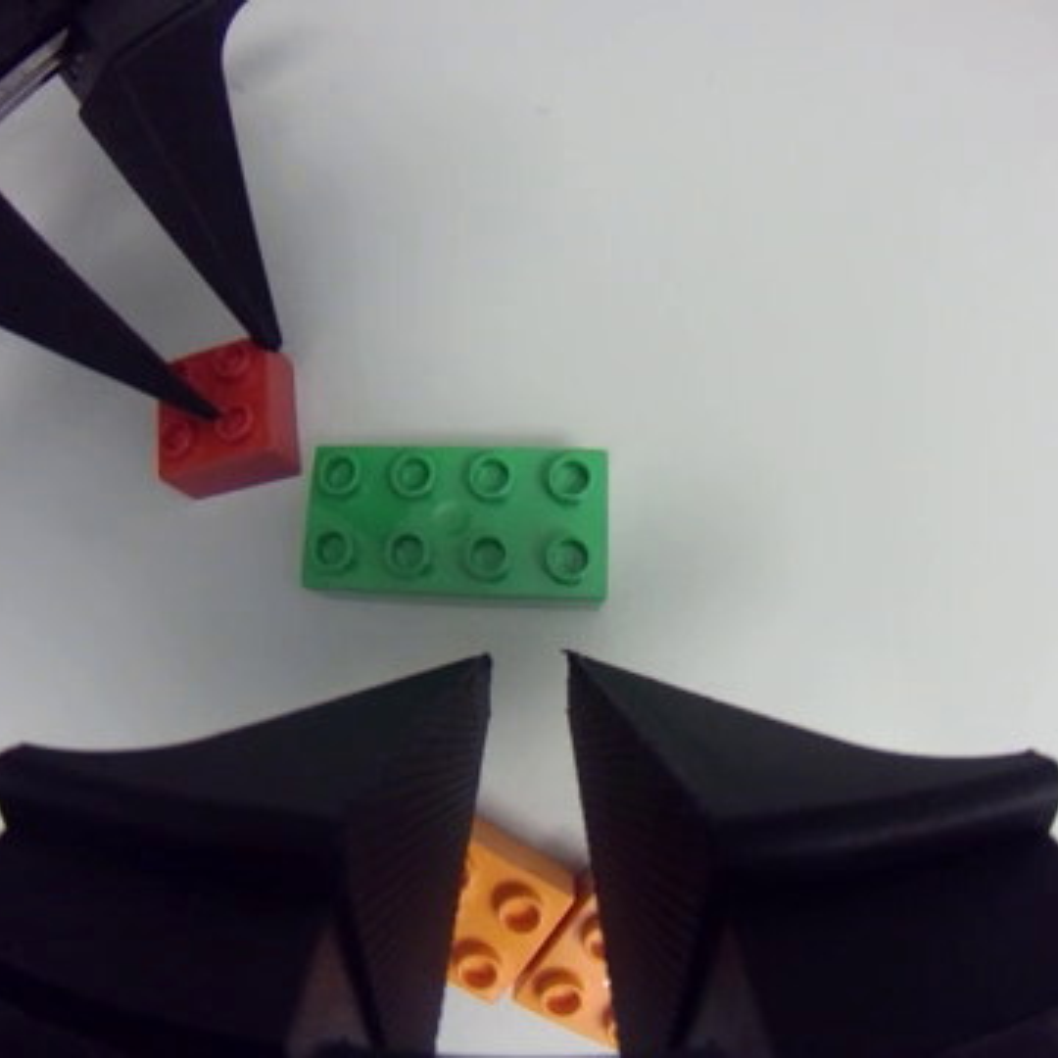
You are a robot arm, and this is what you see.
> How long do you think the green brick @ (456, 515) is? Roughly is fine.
63 millimetres.
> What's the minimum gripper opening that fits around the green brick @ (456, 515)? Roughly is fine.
31 millimetres.
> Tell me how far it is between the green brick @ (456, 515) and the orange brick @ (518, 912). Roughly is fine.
83 millimetres.
